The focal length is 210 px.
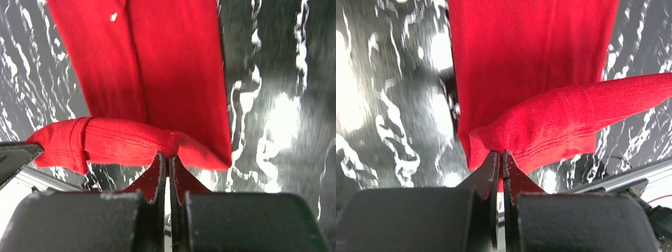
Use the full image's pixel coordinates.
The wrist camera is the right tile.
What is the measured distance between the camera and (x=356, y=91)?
0.609 feet

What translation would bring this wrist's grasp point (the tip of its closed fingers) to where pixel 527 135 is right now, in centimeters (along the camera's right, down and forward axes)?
(2.0, -1.3, 0.8)

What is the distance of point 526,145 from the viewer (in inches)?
6.24

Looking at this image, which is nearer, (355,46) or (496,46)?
(355,46)

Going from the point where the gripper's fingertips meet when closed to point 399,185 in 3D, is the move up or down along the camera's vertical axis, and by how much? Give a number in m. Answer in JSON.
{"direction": "down", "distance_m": 0.051}

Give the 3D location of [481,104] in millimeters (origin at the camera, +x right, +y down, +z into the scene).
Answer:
(-27, -27, 238)

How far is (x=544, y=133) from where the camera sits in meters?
0.165

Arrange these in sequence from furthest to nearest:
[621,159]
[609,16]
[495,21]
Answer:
[621,159]
[609,16]
[495,21]

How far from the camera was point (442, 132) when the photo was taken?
241 mm

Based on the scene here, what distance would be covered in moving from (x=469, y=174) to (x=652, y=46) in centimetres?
38.5

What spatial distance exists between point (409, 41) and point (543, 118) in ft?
0.461

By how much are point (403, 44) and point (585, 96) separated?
0.554 ft

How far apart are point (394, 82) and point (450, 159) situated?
114 millimetres

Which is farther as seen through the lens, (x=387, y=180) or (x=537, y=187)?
(x=387, y=180)

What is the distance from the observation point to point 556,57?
0.258 meters

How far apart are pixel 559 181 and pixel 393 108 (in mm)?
308

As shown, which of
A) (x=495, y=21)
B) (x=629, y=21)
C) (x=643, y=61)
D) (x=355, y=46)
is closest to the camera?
(x=355, y=46)

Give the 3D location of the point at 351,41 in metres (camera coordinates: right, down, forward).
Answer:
(-0.128, -0.072, 0.169)

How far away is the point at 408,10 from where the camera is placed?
0.576ft

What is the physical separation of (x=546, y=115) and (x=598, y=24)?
18.6cm

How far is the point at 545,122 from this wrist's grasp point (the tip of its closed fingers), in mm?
43

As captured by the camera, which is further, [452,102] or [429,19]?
[452,102]

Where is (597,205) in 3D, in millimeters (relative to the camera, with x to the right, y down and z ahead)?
(15, 12, 32)

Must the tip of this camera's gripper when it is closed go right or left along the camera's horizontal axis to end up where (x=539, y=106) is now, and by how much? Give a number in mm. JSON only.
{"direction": "right", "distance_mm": 30}

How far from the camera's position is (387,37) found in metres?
0.178

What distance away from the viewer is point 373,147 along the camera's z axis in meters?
0.215

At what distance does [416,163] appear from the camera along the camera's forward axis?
24.5 cm
